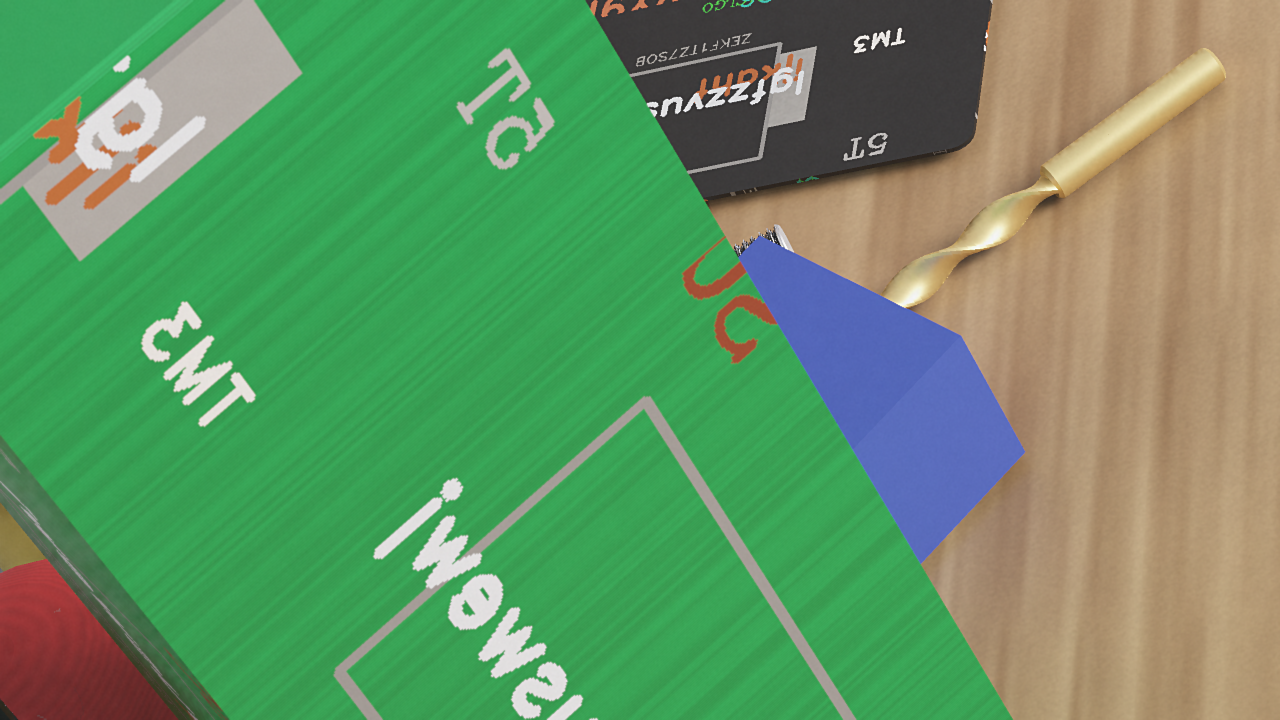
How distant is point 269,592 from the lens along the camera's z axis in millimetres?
399

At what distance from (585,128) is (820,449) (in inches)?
2.07

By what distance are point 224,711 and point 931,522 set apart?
7.18 inches

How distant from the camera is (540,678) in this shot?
423 mm

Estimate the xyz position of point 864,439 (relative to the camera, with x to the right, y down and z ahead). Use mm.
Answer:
(30, 11, 552)

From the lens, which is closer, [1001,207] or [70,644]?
[70,644]

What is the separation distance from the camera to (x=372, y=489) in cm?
40.0

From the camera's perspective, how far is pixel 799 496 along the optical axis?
43.2cm

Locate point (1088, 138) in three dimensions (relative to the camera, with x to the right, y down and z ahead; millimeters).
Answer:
(65, -32, 603)

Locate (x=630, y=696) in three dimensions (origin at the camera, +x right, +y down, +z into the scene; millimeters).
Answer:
(-1, 35, 431)

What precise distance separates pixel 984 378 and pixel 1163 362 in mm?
29

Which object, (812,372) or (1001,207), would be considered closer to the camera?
(812,372)

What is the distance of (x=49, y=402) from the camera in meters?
0.376

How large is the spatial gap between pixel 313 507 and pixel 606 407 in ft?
0.108

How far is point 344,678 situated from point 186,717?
0.072 metres

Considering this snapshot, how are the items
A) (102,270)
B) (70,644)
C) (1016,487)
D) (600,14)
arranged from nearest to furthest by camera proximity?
1. (102,270)
2. (70,644)
3. (1016,487)
4. (600,14)

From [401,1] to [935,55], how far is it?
265mm

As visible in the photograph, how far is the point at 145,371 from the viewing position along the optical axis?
380 mm

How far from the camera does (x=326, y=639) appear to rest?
0.405 meters

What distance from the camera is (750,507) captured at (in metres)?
0.429

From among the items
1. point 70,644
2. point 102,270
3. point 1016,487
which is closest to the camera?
point 102,270

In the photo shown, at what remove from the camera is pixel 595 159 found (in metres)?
0.398
